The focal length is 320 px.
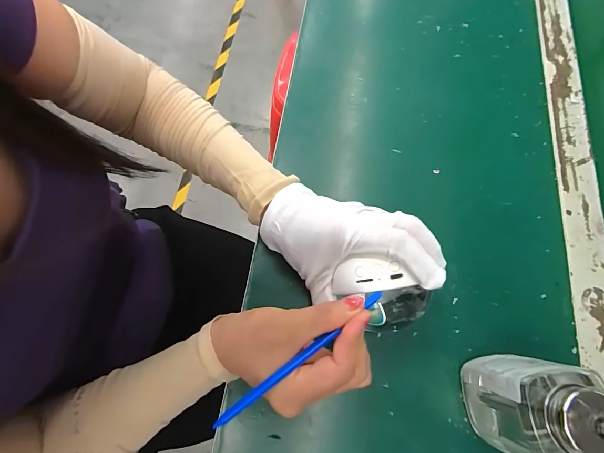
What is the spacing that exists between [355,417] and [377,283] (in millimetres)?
128

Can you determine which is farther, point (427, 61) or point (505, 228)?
point (427, 61)

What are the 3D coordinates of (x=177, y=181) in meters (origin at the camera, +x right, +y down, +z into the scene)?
(-0.488, -0.178, 1.257)

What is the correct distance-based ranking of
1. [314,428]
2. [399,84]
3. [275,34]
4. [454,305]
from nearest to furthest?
[314,428]
[454,305]
[399,84]
[275,34]

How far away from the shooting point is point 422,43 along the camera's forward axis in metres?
0.409

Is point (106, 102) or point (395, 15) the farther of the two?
point (395, 15)

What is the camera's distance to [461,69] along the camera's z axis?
1.292ft

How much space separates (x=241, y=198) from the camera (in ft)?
0.913

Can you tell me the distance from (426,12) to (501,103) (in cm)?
16.4

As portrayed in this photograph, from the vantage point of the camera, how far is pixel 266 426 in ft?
0.865

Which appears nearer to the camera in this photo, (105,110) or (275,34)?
(105,110)

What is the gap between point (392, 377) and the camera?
27.5cm

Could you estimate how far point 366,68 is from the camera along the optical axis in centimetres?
39.0

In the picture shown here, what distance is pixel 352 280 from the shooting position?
0.756 feet

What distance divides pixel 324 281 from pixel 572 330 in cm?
23.5

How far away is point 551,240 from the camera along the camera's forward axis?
12.51 inches

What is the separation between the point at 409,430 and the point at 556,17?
21.11 inches

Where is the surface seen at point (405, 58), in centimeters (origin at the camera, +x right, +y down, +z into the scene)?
(12.9, -21.0, 40.0)

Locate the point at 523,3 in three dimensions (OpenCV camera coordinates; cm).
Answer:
(30.0, -30.1, 43.4)

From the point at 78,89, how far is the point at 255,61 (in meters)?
1.370

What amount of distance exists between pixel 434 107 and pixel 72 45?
0.352 meters

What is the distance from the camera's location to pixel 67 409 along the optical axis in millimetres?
260

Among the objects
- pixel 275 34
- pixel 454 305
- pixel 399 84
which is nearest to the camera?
pixel 454 305
